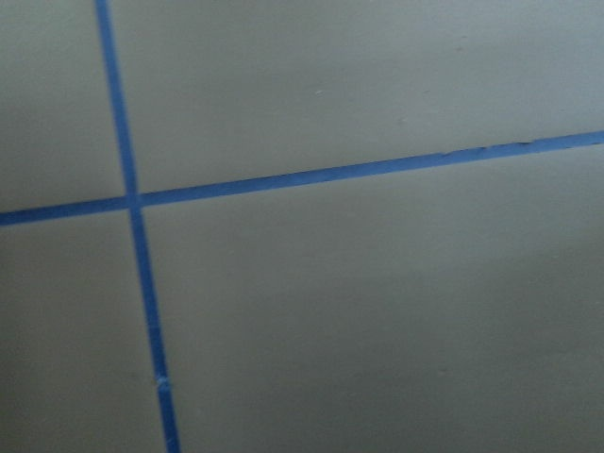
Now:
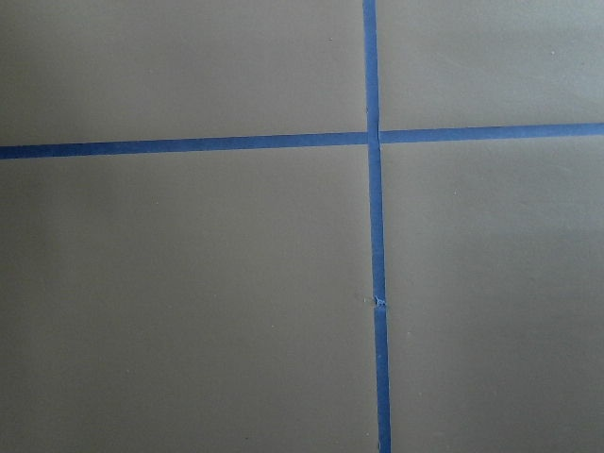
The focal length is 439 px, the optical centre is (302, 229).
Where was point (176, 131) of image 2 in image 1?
out of view
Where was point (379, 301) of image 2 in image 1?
[161, 380]
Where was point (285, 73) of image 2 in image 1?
[29, 142]
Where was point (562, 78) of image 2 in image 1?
[333, 118]
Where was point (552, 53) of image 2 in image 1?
[319, 92]
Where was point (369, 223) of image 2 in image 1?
[140, 295]
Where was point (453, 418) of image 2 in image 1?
out of view
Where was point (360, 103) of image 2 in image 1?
[116, 166]
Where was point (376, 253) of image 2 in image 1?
[151, 327]
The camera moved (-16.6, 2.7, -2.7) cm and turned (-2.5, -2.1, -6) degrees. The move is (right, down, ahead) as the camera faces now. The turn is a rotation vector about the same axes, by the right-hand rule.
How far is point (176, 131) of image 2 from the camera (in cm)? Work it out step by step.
Match in image 1: out of view, so can't triangulate
Depth ≈ 35.1 cm
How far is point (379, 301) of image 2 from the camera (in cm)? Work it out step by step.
Match in image 1: (161, 380)
Lens distortion: small
Without the rotation = (161, 380) rotated by (2.5, 2.1, 6) degrees = (167, 343)
Parallax in x = 167 - 379 = -212 px
Pixels from centre = 167 - 302 = -135 px
Depth = (focal length · move right - pixels from centre · move ahead) / parallax = (439 · (-16.6) - (-135) · (-2.7)) / (-212) = (-7287.4 - 364.5) / (-212) = -7651.9 / (-212) = 36.1 cm
